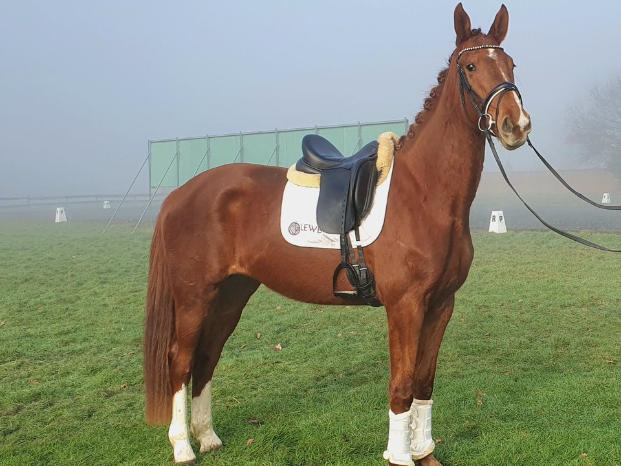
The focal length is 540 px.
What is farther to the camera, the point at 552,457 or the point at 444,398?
the point at 444,398

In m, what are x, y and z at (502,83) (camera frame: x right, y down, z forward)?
(1.05, -0.82, 2.93)

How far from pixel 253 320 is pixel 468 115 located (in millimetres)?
5420

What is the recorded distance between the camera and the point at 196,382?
4.12 m

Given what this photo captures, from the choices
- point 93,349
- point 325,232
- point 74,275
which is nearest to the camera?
point 325,232

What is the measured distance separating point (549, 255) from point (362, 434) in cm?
999

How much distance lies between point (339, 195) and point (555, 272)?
28.4 ft

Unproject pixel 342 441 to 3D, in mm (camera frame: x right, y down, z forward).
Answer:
(236, 1534, 3973)

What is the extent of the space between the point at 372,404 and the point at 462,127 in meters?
2.60

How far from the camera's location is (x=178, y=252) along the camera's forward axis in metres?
3.96

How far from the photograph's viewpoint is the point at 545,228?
17987 millimetres

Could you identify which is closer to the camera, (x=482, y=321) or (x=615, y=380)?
(x=615, y=380)

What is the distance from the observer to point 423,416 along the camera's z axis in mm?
3569

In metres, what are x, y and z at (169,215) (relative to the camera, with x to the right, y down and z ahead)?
(-1.05, -0.13, 4.02)

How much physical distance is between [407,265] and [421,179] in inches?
21.7

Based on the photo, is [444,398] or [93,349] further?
[93,349]

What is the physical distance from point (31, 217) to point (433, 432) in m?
30.5

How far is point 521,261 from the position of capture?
12.0 m

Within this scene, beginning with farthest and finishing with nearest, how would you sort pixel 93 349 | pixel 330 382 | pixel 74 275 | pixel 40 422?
1. pixel 74 275
2. pixel 93 349
3. pixel 330 382
4. pixel 40 422

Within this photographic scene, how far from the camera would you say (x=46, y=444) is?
4019mm

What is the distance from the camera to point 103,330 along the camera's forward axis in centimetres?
738

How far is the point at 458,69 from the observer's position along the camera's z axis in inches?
124

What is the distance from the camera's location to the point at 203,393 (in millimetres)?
4087
